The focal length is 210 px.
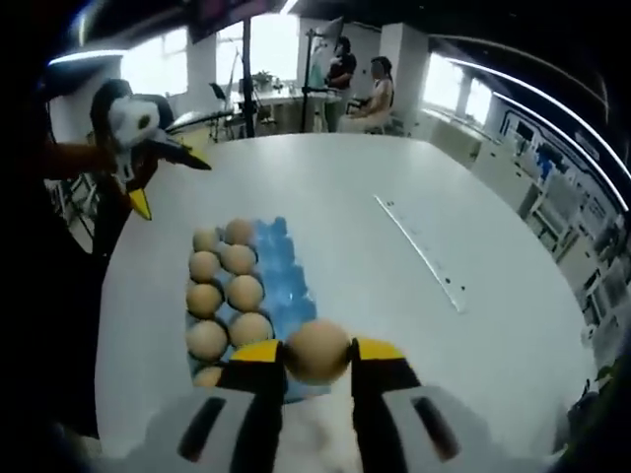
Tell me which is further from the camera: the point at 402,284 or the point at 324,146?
the point at 324,146

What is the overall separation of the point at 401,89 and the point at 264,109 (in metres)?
2.568

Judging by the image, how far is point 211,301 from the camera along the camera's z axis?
0.188 meters

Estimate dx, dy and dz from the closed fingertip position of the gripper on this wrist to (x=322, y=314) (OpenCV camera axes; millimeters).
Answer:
(-5, 32, 112)

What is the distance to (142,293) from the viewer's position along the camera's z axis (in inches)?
8.83

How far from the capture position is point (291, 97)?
5.594ft

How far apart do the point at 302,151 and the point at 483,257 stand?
0.557 m

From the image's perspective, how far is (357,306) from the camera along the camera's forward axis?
25.0cm

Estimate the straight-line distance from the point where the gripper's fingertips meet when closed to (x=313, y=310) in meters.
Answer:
0.086

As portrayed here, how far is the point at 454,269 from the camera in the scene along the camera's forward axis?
11.83 inches

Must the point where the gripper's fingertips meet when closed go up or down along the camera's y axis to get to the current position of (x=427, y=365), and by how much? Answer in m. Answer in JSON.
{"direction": "down", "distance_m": 0.093}

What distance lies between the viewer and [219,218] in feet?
1.145

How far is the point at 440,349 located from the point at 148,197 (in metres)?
0.673

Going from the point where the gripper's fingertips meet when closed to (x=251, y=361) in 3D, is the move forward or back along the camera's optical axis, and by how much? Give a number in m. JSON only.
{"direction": "back", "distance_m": 0.052}

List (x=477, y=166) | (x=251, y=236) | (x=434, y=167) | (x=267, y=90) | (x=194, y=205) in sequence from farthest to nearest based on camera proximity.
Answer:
(x=267, y=90)
(x=477, y=166)
(x=434, y=167)
(x=194, y=205)
(x=251, y=236)

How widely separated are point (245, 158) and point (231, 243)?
0.383 m

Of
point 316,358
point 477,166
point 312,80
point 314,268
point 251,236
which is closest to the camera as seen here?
point 316,358

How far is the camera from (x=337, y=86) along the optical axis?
1.662 m

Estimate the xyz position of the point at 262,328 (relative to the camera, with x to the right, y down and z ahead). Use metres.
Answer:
(-0.050, 0.078, 0.173)

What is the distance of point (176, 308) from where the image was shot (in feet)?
0.722

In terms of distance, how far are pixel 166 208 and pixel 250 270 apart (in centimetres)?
31.0

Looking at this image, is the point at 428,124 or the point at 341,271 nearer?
the point at 341,271

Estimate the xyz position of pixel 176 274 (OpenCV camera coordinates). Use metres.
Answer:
(-0.211, 0.048, 0.257)

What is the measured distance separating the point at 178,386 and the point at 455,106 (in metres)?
4.344

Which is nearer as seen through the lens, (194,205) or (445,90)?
(194,205)

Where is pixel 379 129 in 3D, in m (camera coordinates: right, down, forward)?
(0.656, -1.213, 1.919)

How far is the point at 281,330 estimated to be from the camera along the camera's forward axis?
0.623 feet
